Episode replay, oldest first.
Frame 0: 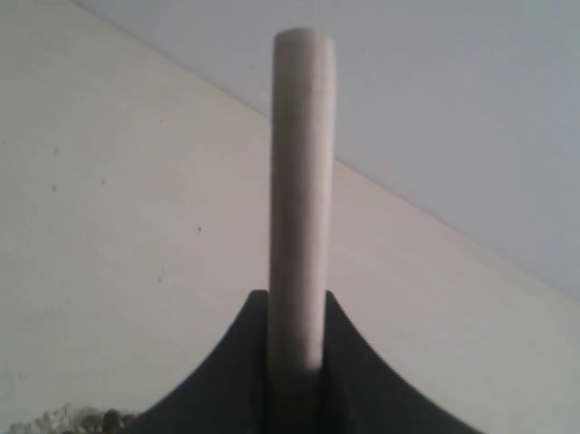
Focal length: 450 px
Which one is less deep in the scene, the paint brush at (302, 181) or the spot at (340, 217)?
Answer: the paint brush at (302, 181)
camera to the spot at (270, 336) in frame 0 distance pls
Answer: 8.6 cm
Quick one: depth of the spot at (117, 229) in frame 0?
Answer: 28.6 cm
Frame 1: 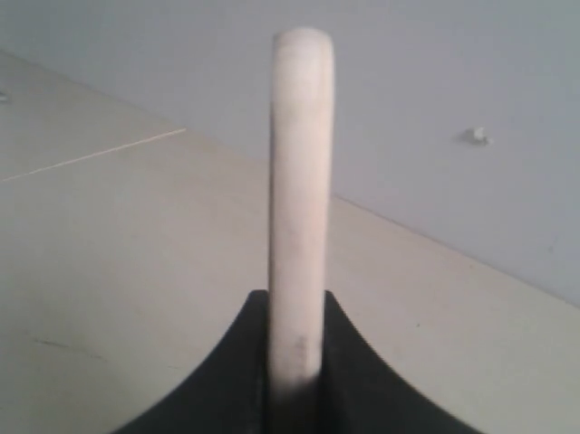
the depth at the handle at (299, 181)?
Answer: 7.9 cm
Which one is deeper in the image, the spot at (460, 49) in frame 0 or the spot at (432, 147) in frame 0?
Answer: the spot at (432, 147) in frame 0
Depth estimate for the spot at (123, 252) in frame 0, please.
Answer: 27.5 cm
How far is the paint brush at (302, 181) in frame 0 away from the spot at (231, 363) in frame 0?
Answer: 3.6 cm
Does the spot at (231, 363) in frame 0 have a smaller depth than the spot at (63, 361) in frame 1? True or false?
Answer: true
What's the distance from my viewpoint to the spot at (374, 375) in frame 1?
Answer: 7.9 cm
